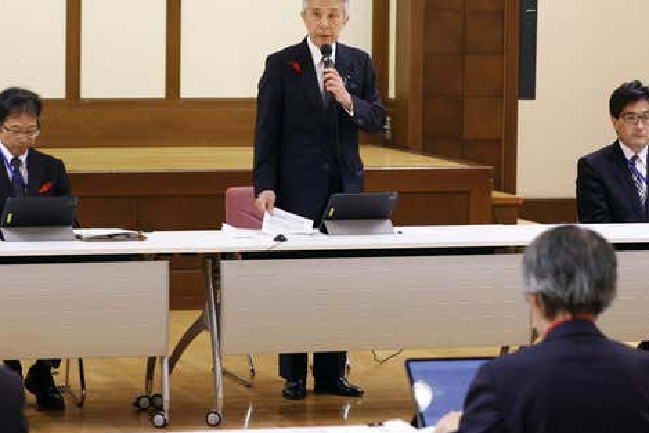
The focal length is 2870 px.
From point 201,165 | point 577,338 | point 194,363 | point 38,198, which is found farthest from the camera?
point 201,165

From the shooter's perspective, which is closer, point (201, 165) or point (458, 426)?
point (458, 426)

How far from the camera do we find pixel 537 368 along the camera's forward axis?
16.0 ft

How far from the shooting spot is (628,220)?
11449 mm

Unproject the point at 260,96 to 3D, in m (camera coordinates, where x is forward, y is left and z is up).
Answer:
(10.88, 0.24, 0.46)

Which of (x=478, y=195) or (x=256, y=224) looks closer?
(x=256, y=224)

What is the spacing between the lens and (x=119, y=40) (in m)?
17.0

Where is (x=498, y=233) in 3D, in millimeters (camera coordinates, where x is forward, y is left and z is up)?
(10691, -648, -62)

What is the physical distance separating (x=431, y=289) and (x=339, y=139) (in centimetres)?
88

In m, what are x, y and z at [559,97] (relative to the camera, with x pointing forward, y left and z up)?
(20.18, -1.65, 0.84)

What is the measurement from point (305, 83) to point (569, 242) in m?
5.88

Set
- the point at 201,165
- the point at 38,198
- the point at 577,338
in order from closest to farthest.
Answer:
the point at 577,338 → the point at 38,198 → the point at 201,165

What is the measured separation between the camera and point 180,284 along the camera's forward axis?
14.6m

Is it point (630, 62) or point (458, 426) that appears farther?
point (630, 62)

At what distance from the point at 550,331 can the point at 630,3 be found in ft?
50.7

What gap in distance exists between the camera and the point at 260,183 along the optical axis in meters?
10.9

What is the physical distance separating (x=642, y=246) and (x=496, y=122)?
6.44 metres

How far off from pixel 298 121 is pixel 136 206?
356cm

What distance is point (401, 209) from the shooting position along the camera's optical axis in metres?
14.8

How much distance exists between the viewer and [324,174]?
10842 mm

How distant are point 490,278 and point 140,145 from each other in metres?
7.01

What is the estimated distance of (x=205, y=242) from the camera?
10.0 metres

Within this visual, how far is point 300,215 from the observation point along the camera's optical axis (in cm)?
1091
